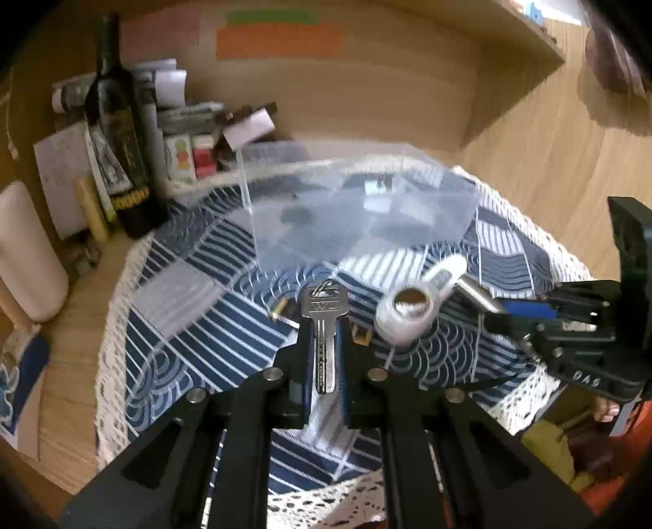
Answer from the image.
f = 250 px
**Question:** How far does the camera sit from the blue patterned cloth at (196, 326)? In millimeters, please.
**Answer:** 173

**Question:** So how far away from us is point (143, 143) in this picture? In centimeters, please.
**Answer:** 21.1

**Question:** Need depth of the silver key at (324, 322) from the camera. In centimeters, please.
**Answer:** 12.0

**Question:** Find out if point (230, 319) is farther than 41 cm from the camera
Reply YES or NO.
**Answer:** NO

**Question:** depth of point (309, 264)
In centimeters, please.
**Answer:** 23.3

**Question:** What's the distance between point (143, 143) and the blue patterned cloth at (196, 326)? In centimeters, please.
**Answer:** 22.5

